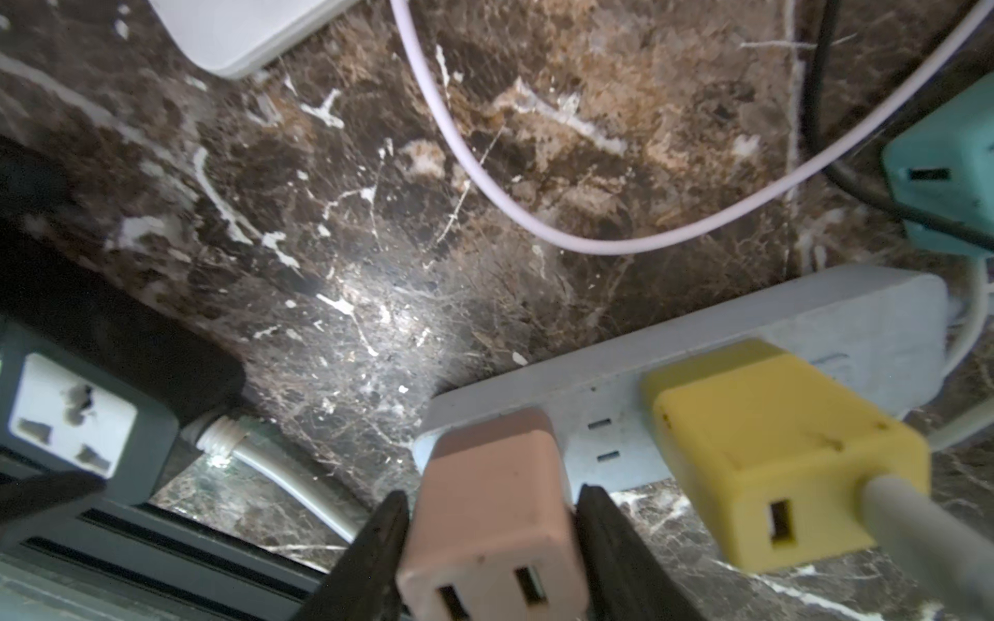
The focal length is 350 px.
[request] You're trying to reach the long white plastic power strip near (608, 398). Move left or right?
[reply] right
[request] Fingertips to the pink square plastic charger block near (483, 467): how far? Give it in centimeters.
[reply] 1.1
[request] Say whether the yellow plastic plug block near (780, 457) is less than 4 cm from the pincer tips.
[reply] No
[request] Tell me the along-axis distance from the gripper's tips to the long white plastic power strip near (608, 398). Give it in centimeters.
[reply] 2.8
